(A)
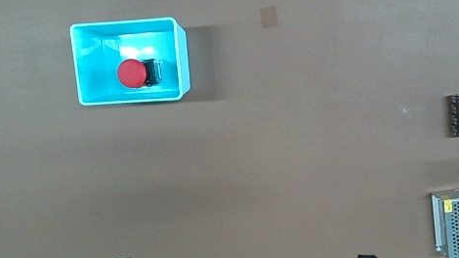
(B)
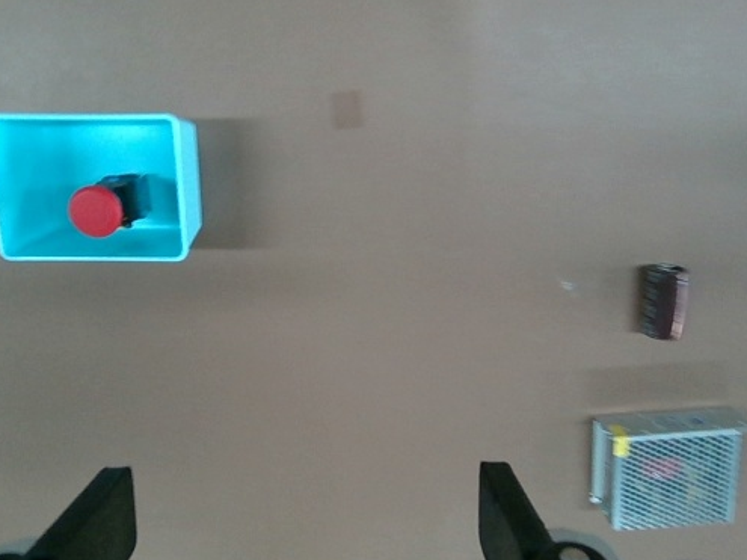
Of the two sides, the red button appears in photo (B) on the left.
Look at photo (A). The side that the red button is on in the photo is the left.
